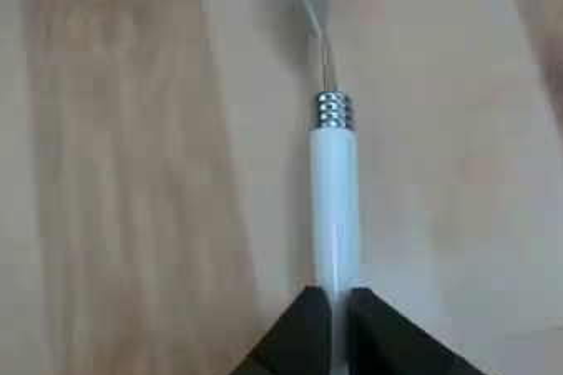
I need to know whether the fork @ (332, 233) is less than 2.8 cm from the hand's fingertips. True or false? True.
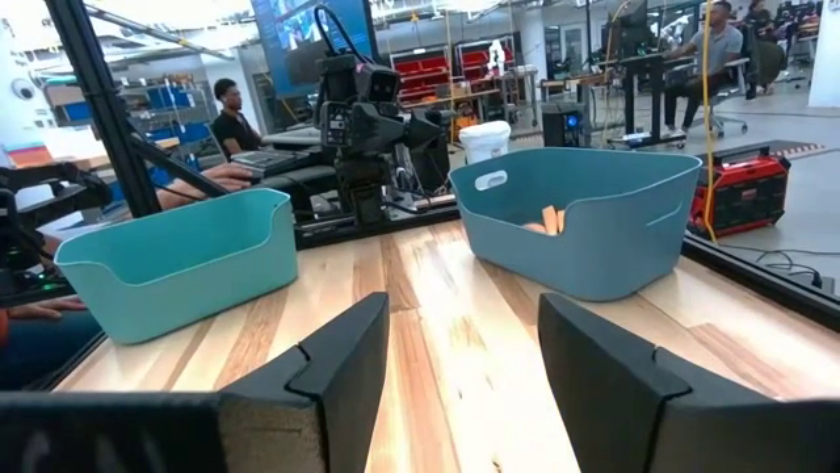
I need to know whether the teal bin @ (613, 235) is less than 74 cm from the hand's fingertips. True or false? True.
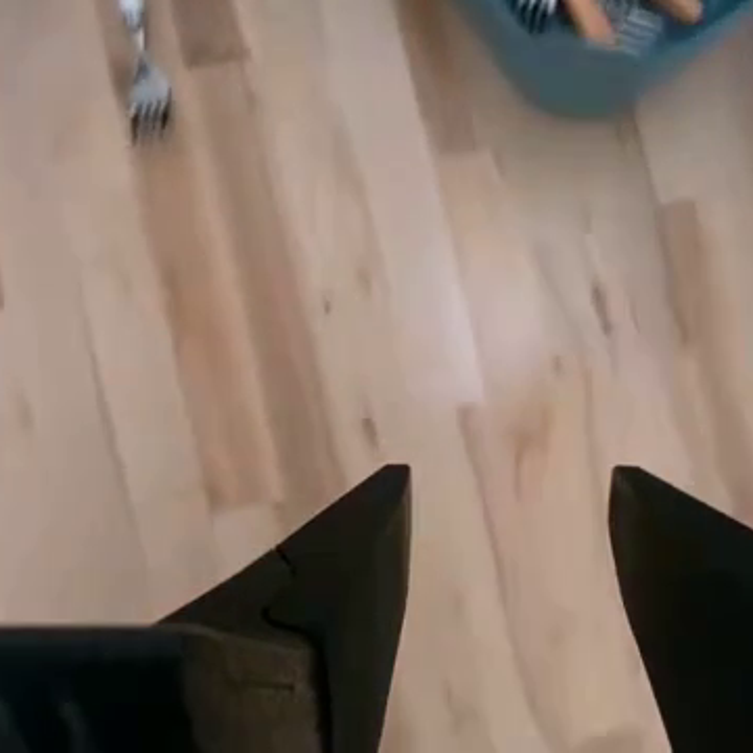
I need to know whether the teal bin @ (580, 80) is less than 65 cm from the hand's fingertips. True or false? True.
